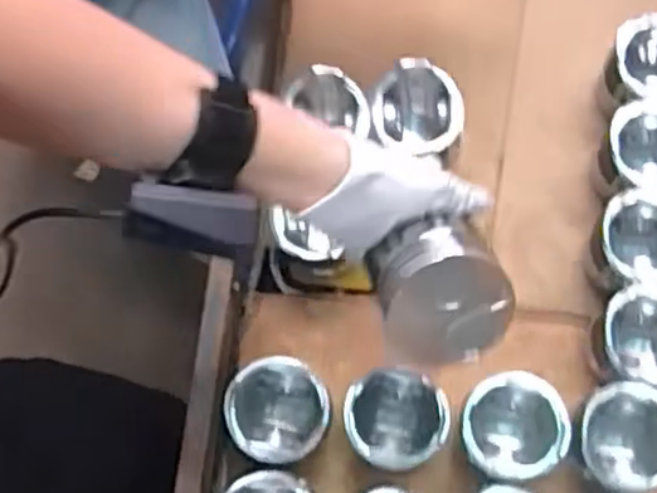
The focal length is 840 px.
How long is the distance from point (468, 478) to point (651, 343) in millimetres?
197

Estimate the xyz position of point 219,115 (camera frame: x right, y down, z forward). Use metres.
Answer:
(-0.059, -0.072, 0.460)

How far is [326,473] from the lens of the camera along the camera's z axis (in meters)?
0.740

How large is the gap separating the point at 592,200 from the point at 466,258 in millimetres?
329

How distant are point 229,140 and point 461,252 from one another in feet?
0.507

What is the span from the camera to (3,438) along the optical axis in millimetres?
560

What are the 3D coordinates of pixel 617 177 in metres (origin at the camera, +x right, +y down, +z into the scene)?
(0.254, -0.060, 0.718)

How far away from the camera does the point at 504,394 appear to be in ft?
2.244

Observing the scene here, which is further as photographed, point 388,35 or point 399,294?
point 388,35

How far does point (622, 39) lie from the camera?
28.33 inches

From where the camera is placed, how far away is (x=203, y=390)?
26.41 inches

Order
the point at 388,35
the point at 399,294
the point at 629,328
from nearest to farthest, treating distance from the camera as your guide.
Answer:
the point at 399,294 < the point at 629,328 < the point at 388,35

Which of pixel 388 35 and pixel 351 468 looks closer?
pixel 351 468

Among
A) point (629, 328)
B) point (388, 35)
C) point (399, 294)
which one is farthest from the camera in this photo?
point (388, 35)

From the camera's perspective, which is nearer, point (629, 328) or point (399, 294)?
point (399, 294)

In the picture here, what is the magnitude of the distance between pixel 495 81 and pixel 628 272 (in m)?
0.221

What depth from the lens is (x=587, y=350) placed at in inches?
28.91

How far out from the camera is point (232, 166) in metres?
0.469

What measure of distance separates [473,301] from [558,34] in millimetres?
437

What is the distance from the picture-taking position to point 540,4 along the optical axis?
84.4 centimetres

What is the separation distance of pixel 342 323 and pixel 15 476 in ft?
1.020

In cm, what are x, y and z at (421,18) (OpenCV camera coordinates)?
(10.3, -25.3, 91.5)

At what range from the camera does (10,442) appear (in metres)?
0.568
